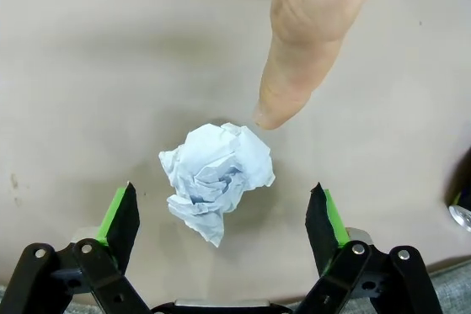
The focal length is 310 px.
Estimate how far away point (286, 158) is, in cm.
17.6
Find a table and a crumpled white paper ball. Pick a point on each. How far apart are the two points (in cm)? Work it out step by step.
Table: pixel (61, 80), depth: about 16.3 cm
Crumpled white paper ball: pixel (219, 177), depth: about 14.6 cm
Difference in the image plane: about 10.3 cm
Depth difference = 16.3 - 14.6 = 1.7 cm
Distance = sqrt(difference in the image plane^2 + depth difference^2) = sqrt(10.3^2 + 1.7^2) = 10.4 cm
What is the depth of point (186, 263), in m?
0.177
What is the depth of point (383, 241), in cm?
18.7
